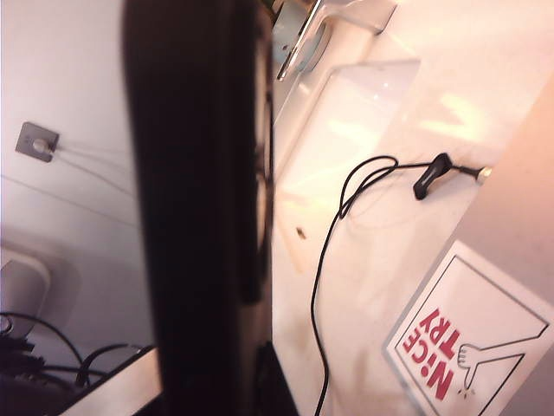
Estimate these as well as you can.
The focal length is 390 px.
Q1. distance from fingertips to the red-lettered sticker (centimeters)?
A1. About 16.8 cm

